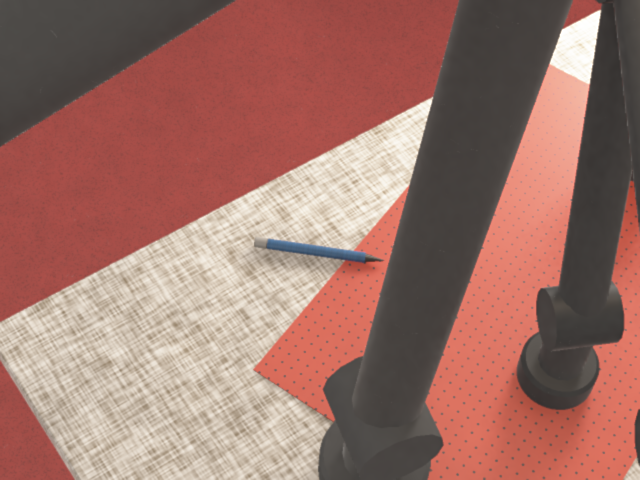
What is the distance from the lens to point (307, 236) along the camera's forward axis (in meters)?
1.334

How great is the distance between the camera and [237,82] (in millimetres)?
2707

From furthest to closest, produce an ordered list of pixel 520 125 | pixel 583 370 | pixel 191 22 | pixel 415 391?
pixel 583 370
pixel 415 391
pixel 520 125
pixel 191 22

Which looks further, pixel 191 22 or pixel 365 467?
pixel 365 467

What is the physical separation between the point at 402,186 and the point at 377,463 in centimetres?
41.4

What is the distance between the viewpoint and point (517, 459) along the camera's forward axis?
119.2 centimetres

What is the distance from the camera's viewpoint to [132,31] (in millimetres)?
558

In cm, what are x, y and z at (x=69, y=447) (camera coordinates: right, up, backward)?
(-23.9, -19.8, -118.3)

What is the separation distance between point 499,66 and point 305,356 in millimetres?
605

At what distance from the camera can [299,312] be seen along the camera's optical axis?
127.9cm

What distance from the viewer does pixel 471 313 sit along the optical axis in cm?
128.5

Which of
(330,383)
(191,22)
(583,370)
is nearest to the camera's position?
(191,22)

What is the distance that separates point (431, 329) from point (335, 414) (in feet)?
0.652

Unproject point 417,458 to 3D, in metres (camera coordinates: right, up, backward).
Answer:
(0.085, -0.189, -1.075)

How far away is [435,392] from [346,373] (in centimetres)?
18.7

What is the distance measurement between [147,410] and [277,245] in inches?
8.94

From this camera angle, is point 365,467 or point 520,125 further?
point 365,467

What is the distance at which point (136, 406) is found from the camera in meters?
1.210

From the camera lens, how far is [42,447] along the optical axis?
2196 mm

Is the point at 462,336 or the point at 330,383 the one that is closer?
the point at 330,383

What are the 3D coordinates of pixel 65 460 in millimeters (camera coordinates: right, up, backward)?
(-243, -211, -1185)

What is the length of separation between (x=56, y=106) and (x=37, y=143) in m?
2.066

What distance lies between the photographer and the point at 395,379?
0.975 metres
